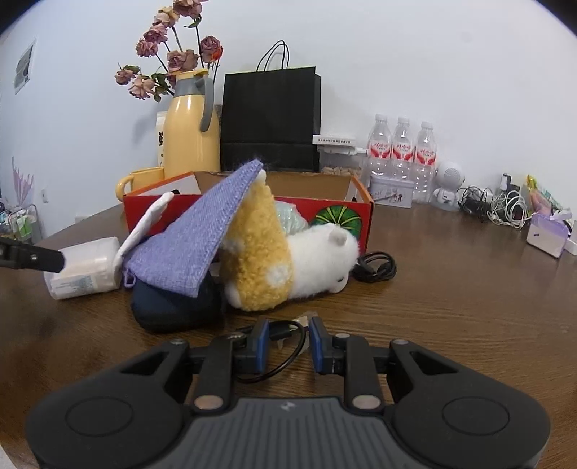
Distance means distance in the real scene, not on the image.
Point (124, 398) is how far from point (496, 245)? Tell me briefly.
Around 56.0 cm.
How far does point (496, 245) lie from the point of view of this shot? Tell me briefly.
Looks like 39.8 cm.
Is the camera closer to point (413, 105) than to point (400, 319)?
No
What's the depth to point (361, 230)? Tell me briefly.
Roughly 29.5 cm from the viewpoint.
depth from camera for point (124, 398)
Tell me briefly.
Estimated at 5.0 cm.
